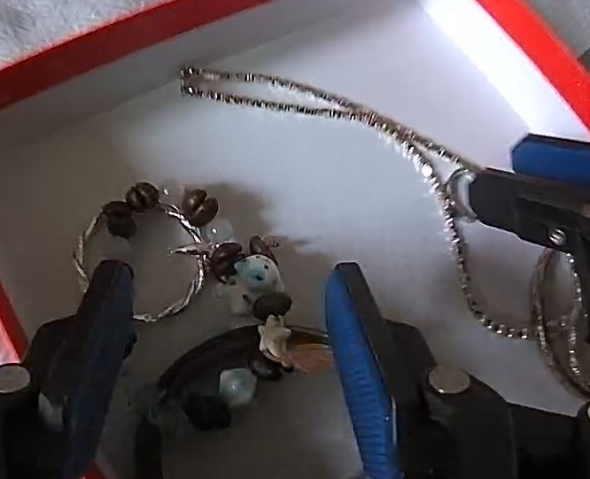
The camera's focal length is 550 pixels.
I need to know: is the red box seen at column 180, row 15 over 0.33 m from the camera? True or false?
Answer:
False
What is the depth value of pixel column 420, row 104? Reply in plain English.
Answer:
It's 0.203 m away.
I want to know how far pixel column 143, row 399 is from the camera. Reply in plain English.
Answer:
0.139 m, roughly.
